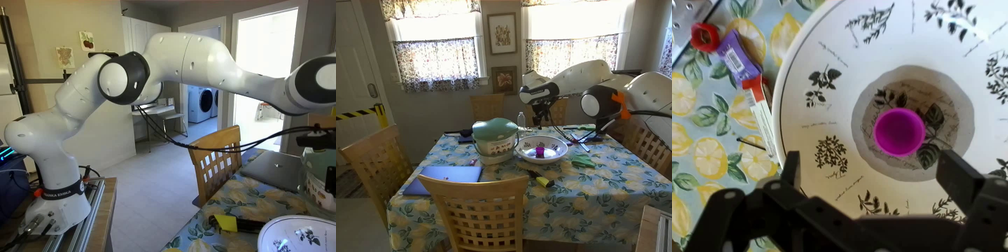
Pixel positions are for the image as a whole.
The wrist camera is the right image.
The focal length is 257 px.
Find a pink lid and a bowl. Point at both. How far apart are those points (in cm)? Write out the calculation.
Pink lid: at (899, 132), depth ≈ 32.4 cm
Bowl: at (841, 115), depth ≈ 35.3 cm
Gap across the image ≈ 7.4 cm
Depth gap = 35.3 - 32.4 = 2.9 cm
Total distance = sqrt(gap across the image^2 + depth gap^2) = sqrt(7.4^2 + 2.9^2) = 7.9 cm
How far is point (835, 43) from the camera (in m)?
0.314
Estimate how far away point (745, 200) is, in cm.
10.8
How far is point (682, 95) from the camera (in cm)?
44.6
